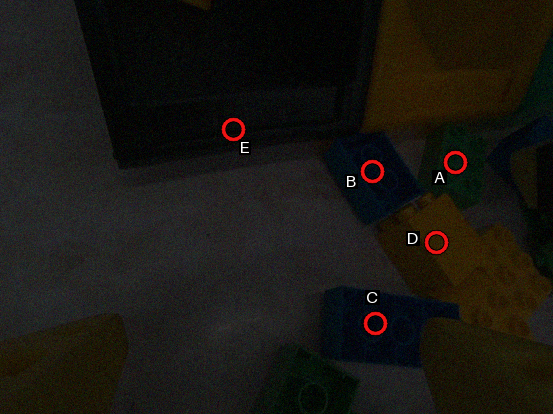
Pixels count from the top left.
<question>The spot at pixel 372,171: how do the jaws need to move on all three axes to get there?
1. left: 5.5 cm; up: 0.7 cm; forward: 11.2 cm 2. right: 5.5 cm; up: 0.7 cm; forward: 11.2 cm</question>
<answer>2. right: 5.5 cm; up: 0.7 cm; forward: 11.2 cm</answer>
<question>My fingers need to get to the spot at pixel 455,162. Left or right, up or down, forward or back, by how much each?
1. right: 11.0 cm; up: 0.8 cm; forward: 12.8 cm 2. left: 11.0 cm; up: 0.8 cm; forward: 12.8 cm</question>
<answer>1. right: 11.0 cm; up: 0.8 cm; forward: 12.8 cm</answer>
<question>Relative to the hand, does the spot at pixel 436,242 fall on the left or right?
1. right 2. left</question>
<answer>1. right</answer>
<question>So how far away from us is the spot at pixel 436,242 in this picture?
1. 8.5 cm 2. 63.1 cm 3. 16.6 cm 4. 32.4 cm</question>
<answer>3. 16.6 cm</answer>
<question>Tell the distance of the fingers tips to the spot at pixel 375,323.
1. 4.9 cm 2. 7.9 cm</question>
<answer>2. 7.9 cm</answer>
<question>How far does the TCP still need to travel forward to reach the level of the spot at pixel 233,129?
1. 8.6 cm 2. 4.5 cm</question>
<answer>1. 8.6 cm</answer>
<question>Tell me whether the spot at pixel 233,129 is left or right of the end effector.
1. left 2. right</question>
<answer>1. left</answer>
